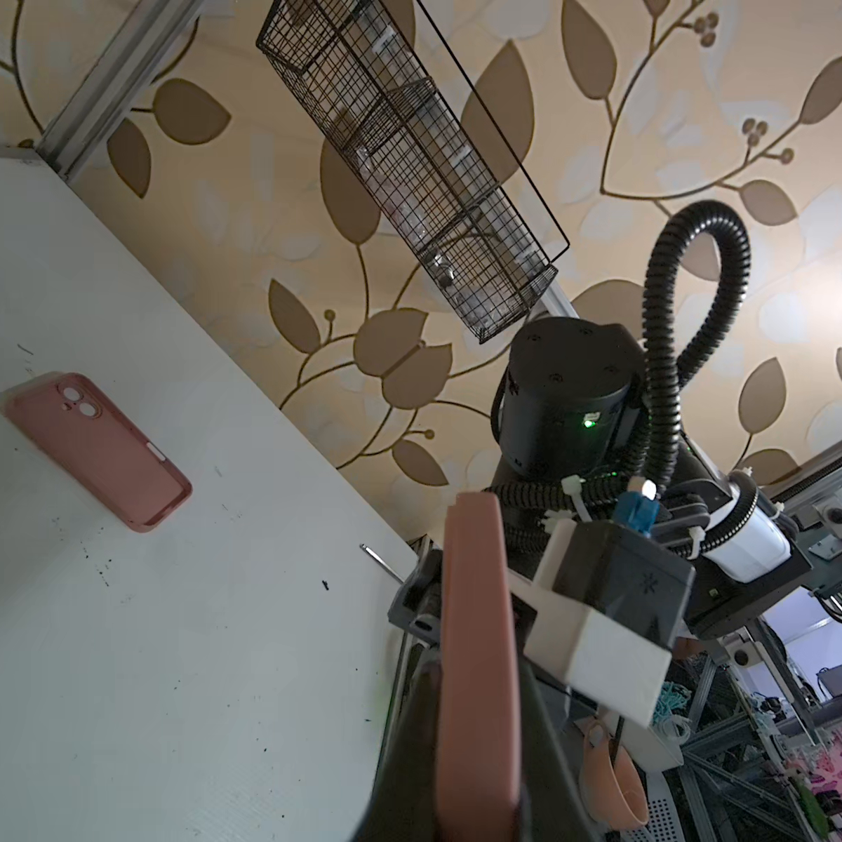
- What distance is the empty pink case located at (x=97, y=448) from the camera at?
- About 427 millimeters
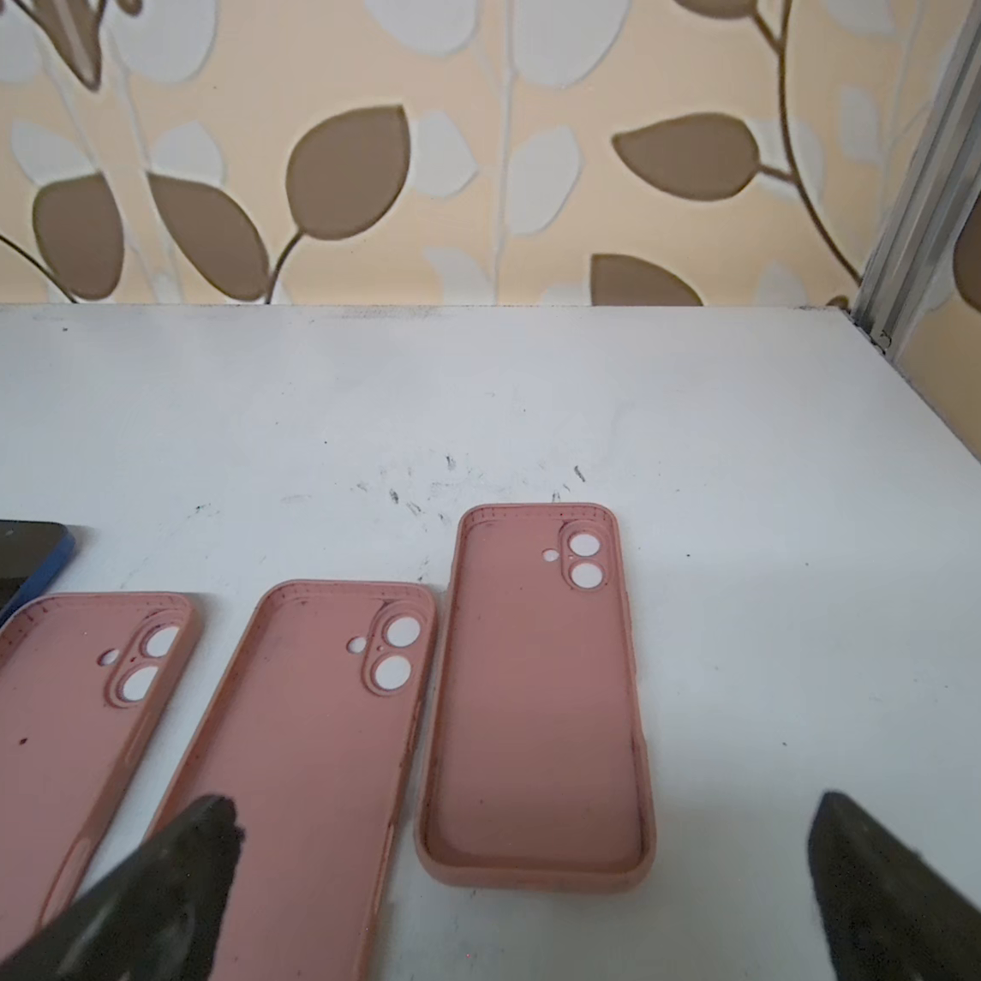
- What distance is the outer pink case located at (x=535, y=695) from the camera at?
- About 212 millimeters
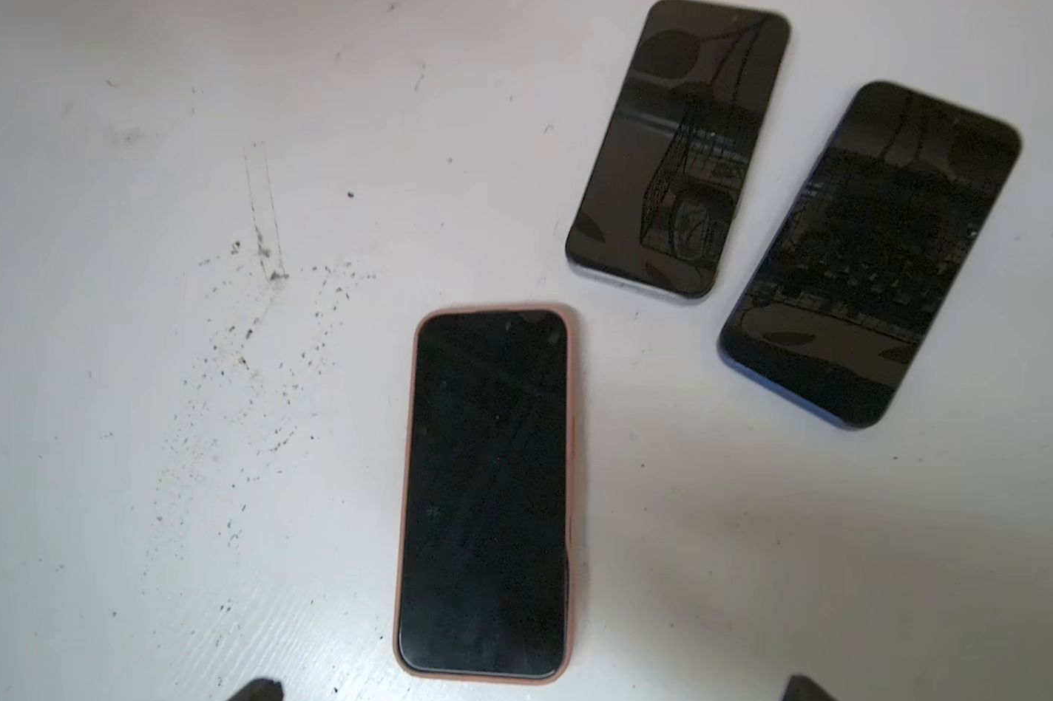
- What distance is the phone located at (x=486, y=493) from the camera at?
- About 215 millimeters
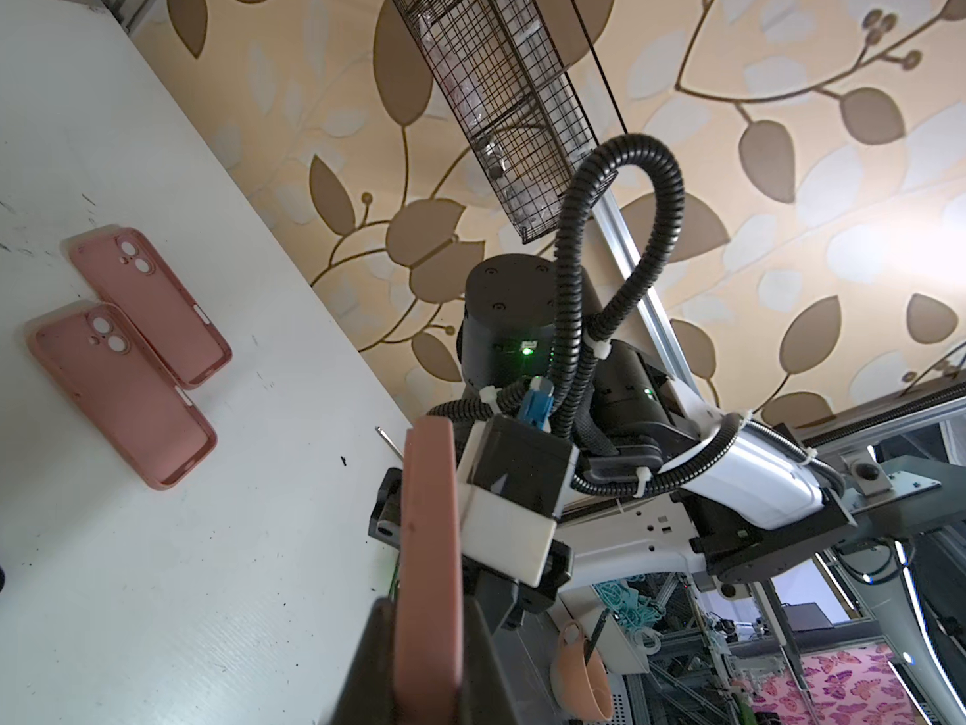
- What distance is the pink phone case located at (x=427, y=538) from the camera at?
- About 80 millimeters
